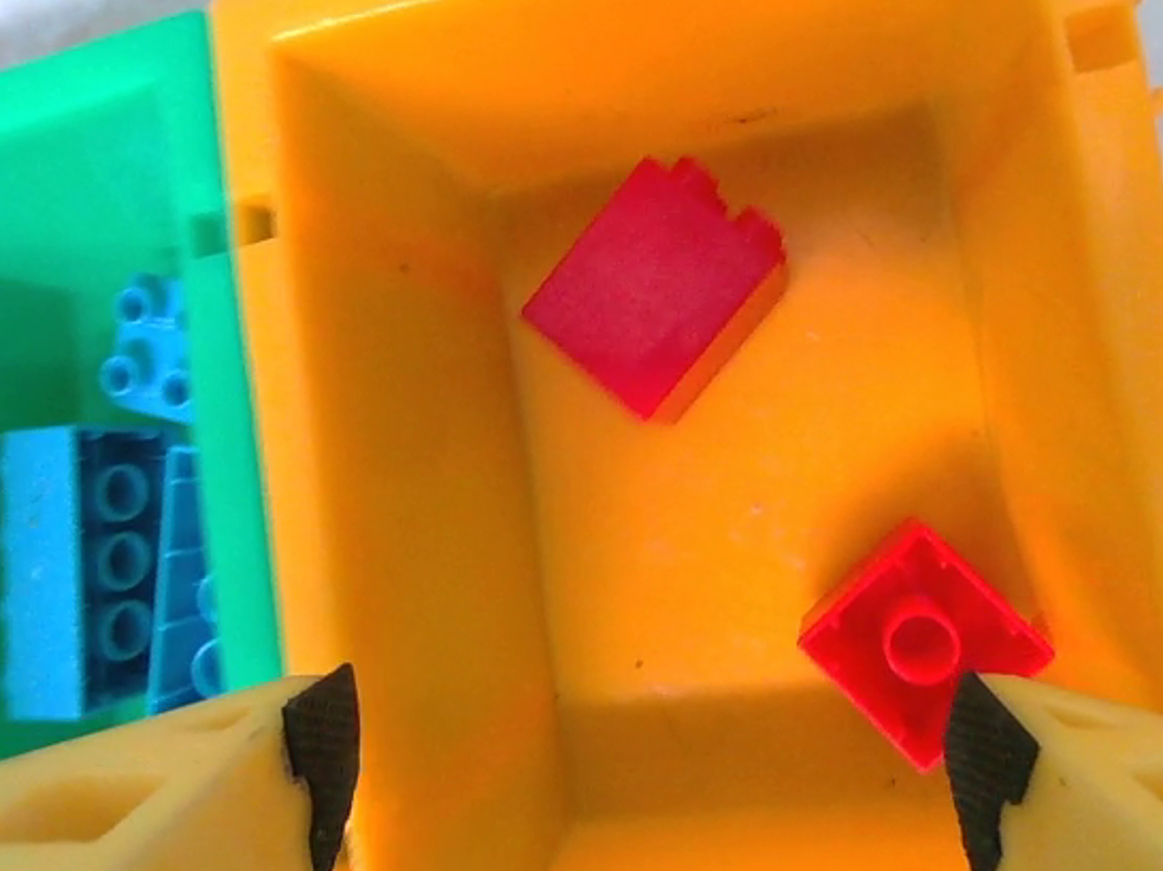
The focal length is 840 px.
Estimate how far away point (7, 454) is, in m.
0.18
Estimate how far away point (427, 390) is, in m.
0.15
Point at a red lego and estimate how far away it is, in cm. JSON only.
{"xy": [910, 620], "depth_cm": 15.0}
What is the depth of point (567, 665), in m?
0.19
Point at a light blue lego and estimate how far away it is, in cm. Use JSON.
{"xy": [186, 674], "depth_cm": 18.5}
